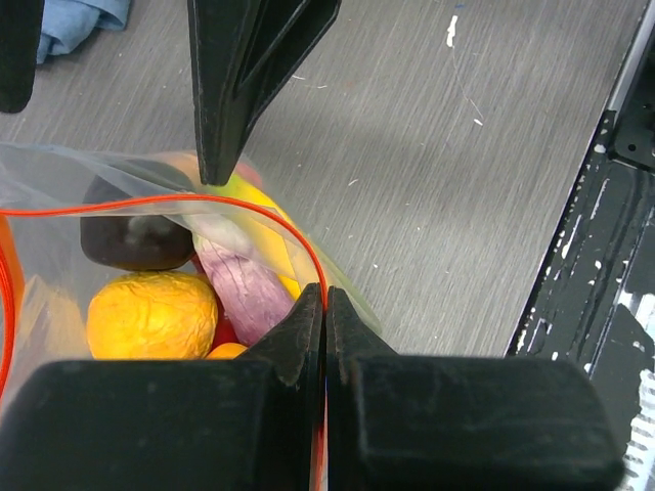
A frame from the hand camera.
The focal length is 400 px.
Question: i need the depth for the point at [64, 246]
[cm] Reply in plain English.
Answer: Close to 36.9 centimetres.

Question: camera to the point at [322, 213] distance pls
[cm] Reply in plain English.
Answer: About 35.3 centimetres.

Question: Please report the distance between the lens and the point at [42, 320]. [cm] Reply in plain English.
Answer: The depth is 36.5 centimetres.

Question: Tell me whether the point at [102, 374] is closer to the camera than the point at [450, 38].
Answer: yes

Question: how far away is the point at [48, 336] from the camera in this shot
[cm] Reply in plain English.
Answer: Close to 36.3 centimetres.

Question: How far does the point at [326, 144] lie from the point of view of this shot? [cm] Reply in plain English.
Answer: 36.1 centimetres.

